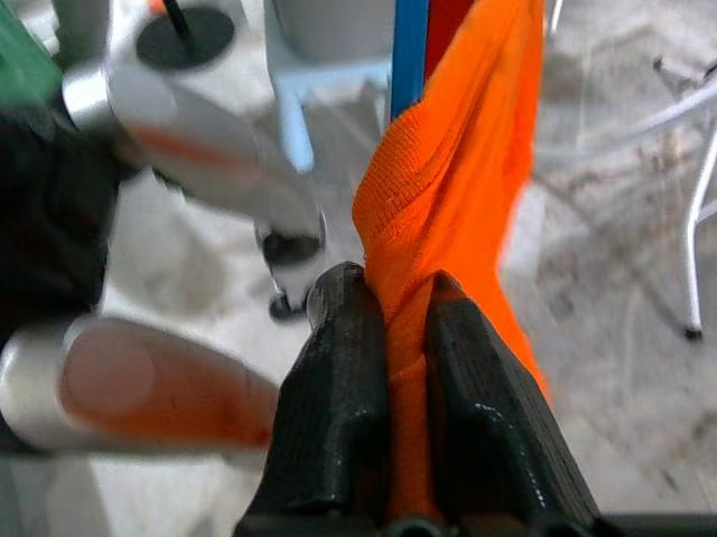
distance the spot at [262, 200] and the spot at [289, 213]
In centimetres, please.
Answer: 5.8 centimetres
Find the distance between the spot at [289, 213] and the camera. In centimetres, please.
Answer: 53.6 centimetres
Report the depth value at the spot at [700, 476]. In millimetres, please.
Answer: 817 millimetres
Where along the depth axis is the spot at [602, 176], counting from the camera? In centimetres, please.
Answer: 109.7 centimetres
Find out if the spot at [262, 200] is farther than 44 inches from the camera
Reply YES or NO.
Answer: NO
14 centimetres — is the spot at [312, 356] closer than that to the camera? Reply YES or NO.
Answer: YES
